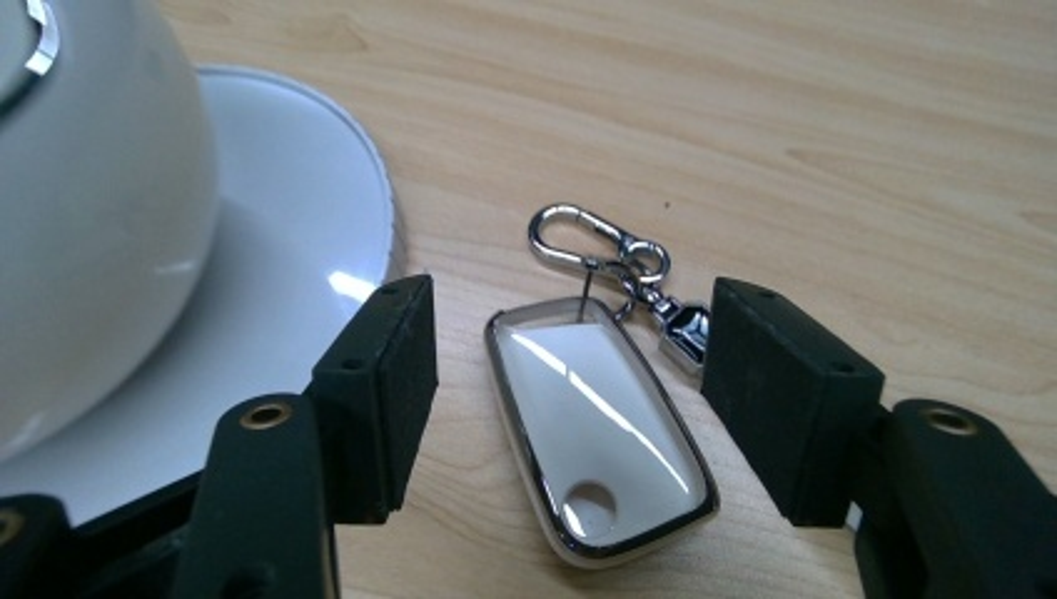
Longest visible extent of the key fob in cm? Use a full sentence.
The estimated length of the key fob is 6.6 centimeters.
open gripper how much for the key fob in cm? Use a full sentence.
The physical width of the key fob comes out to 4.0 centimeters.
